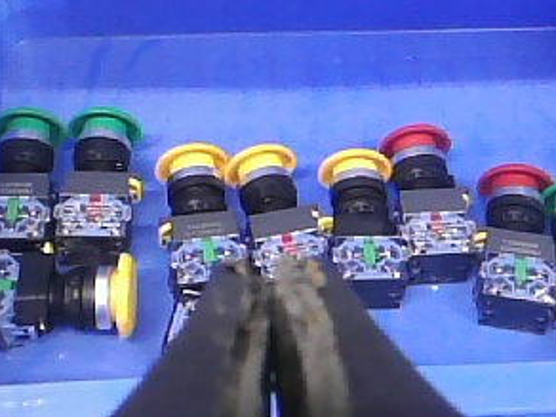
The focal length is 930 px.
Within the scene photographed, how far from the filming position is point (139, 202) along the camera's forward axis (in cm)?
48.5

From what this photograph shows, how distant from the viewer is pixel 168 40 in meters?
0.559

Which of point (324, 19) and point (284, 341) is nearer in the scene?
point (284, 341)

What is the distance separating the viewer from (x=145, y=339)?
0.440 metres

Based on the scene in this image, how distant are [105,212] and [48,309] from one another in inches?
2.11

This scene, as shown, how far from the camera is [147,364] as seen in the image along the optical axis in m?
0.435

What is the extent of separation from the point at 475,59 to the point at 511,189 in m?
0.123

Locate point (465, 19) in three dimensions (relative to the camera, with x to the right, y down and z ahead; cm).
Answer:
(11.6, -11.6, 56.8)

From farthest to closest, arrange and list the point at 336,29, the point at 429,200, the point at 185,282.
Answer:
the point at 336,29, the point at 429,200, the point at 185,282

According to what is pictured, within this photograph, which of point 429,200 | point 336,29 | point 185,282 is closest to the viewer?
point 185,282

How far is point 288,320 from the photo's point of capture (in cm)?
10.8

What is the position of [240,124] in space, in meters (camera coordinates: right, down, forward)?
(-0.021, -0.047, 0.525)

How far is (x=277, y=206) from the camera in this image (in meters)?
0.462

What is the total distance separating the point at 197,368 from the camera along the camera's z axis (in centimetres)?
9.3

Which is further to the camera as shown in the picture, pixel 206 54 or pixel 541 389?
pixel 206 54

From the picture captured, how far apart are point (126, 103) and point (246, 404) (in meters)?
0.451

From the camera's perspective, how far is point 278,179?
0.468 m

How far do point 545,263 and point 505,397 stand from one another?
0.192 metres

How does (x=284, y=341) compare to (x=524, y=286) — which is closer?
(x=284, y=341)

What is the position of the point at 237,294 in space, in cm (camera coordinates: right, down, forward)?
(-0.5, 1.0, 11.0)

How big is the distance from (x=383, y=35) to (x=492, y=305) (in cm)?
20.0

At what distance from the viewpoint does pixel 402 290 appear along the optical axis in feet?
1.474
